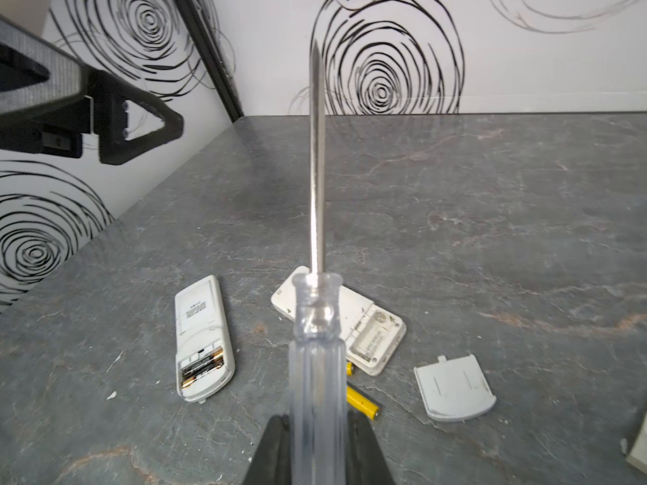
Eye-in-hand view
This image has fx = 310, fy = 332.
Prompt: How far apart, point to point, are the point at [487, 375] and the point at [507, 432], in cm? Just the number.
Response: 3.8

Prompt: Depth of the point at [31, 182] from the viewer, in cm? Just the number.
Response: 57.1

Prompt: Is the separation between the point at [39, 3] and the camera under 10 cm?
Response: No.

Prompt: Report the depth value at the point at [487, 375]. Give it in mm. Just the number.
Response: 243

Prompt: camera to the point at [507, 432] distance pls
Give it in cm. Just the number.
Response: 21.5

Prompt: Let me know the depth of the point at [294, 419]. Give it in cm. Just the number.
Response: 8.3

